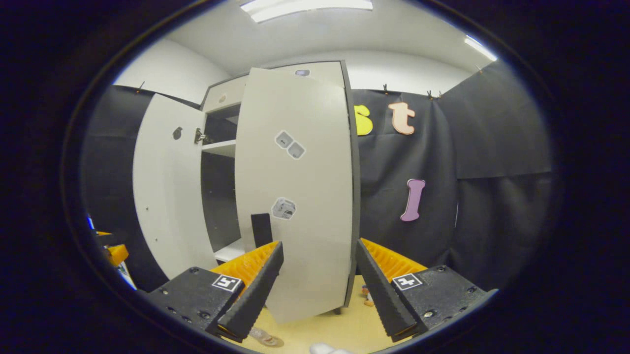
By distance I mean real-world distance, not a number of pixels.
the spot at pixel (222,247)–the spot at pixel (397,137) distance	115.2 centimetres.
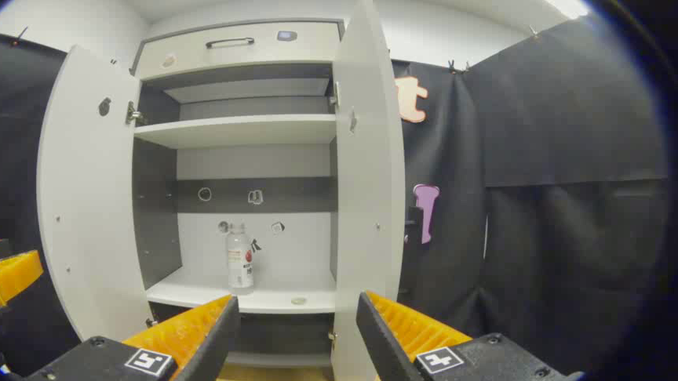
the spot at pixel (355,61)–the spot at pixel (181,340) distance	41.8 centimetres.
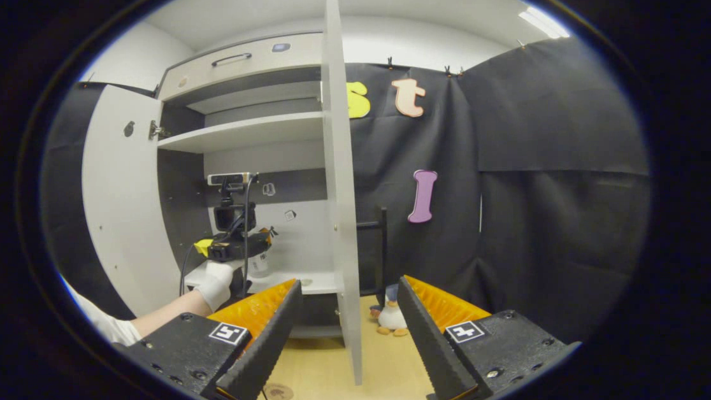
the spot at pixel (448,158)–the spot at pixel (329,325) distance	101.3 centimetres.
